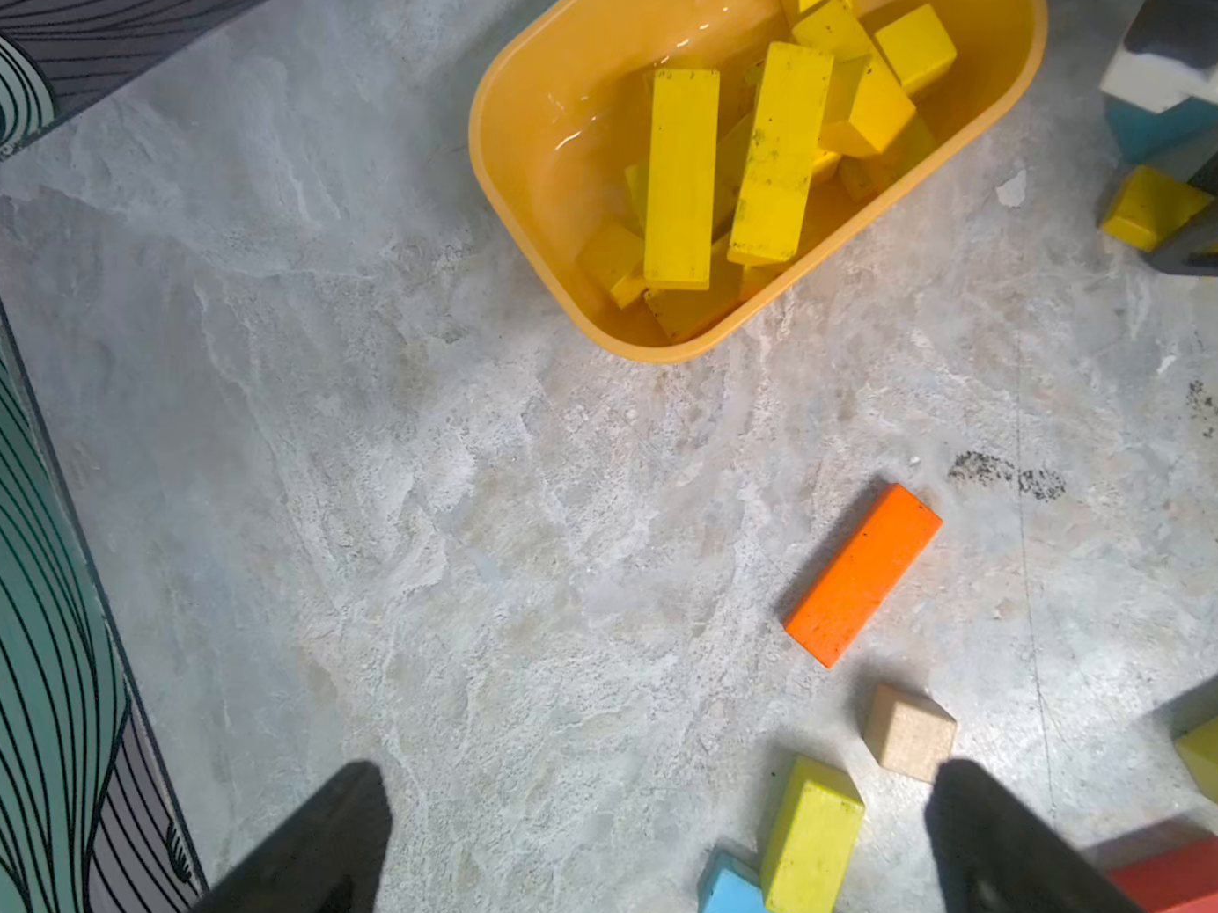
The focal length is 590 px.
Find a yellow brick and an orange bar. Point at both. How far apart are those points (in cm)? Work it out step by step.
Yellow brick: pixel (822, 812), depth: about 26.9 cm
Orange bar: pixel (898, 529), depth: about 28.9 cm
Offset in the image plane: about 12.5 cm
Depth offset = 28.9 - 26.9 = 2.0 cm
Distance = sqrt(offset in the image plane^2 + depth offset^2) = sqrt(12.5^2 + 2.0^2) = 12.7 cm
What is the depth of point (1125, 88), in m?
0.235
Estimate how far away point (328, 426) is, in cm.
33.6
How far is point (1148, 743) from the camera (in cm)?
28.6
